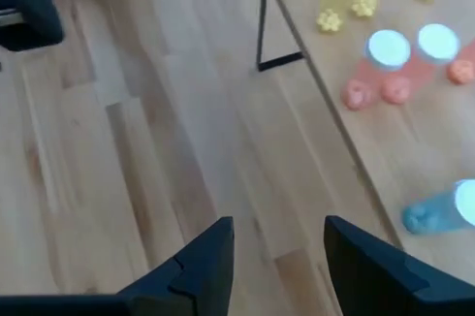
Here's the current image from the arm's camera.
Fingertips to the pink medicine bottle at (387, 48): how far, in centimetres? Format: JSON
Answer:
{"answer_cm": 14.4}
